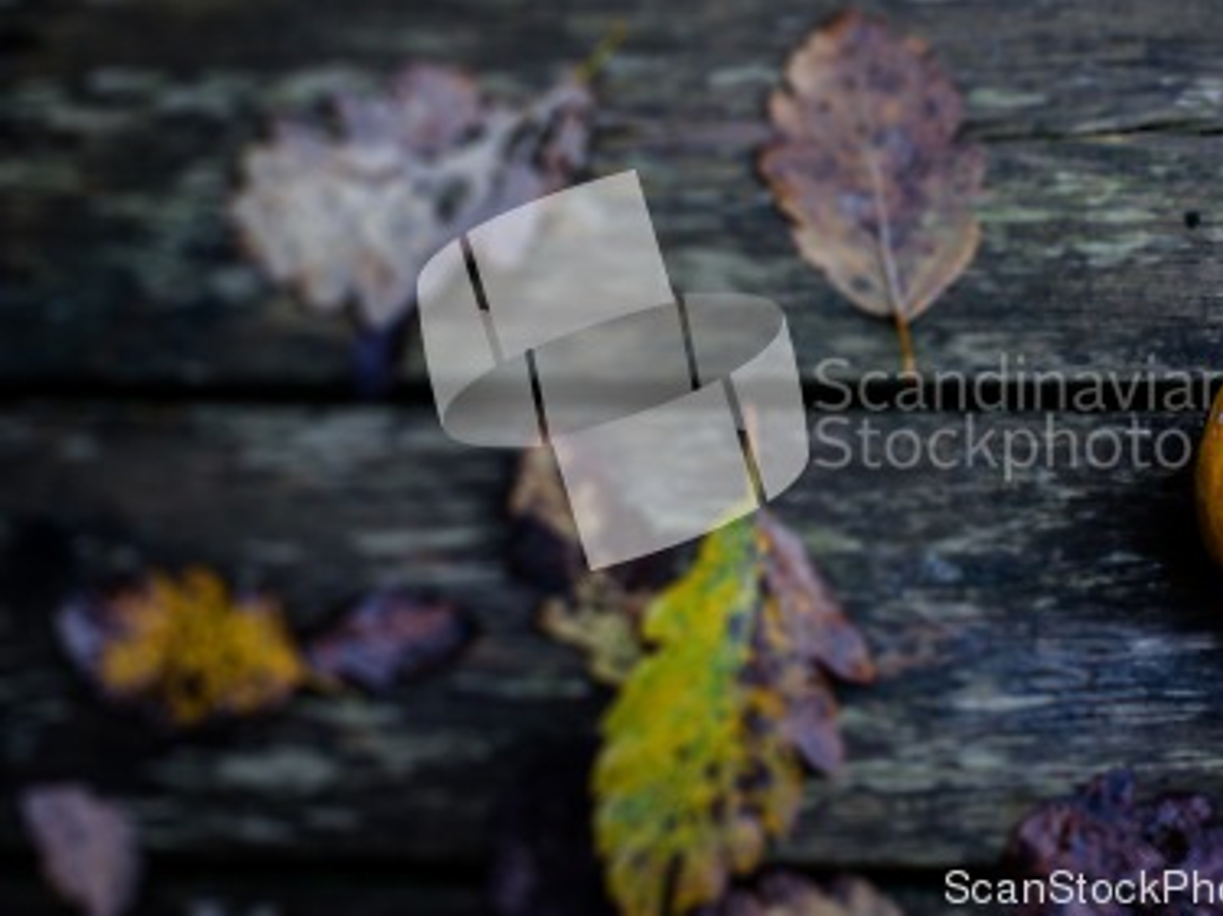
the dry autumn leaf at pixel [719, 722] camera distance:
49.3cm.
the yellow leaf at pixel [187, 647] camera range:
50.5cm.
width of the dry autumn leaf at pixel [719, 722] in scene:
5.5cm.
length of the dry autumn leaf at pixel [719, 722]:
9.9cm.
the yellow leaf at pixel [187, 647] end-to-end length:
6.1cm.
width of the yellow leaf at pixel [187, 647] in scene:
3.8cm.
